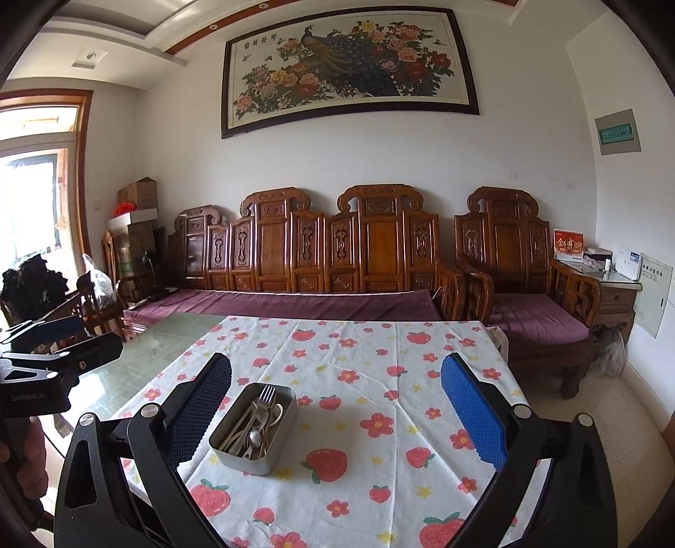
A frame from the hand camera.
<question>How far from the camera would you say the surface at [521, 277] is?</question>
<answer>About 1.31 m</answer>
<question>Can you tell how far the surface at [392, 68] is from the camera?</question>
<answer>About 1.22 m</answer>
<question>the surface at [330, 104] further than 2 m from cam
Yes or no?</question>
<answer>No</answer>
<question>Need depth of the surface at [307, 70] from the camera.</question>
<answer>About 1.32 m</answer>
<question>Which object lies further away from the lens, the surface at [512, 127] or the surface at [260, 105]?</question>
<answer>The surface at [260, 105]</answer>
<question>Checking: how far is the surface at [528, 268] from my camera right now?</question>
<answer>About 1.29 m</answer>
